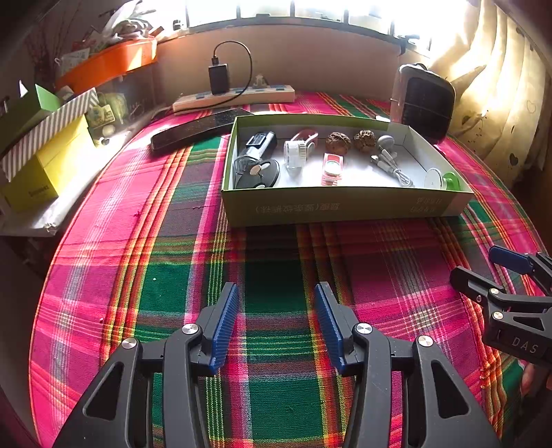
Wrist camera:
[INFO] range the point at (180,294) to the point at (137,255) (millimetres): 56
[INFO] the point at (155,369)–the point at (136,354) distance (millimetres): 11
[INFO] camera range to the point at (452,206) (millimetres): 155
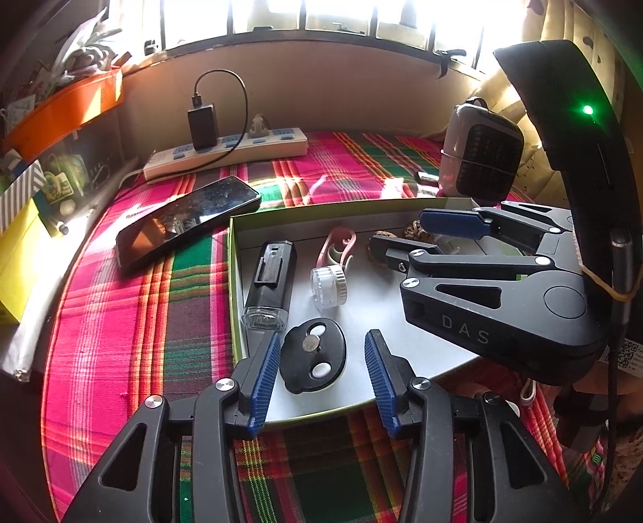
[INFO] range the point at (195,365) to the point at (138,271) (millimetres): 113
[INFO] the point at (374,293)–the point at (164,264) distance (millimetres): 179
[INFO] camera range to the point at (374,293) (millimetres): 180
